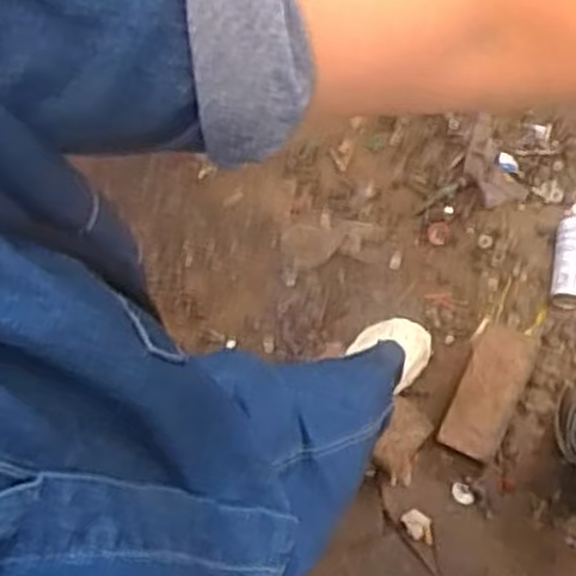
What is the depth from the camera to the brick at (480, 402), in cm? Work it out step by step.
Edge pixels: (514, 328), (462, 454)
Real size across the view ≈ 23.8 cm
Size in pixels = sqrt((514 - 462)^2 + (454 - 328)^2) = 136 px
Focal length ≈ 870 px
Depth = focal length * real size / size in pixels = 870 * 23.8 / 136 = 152.2 cm
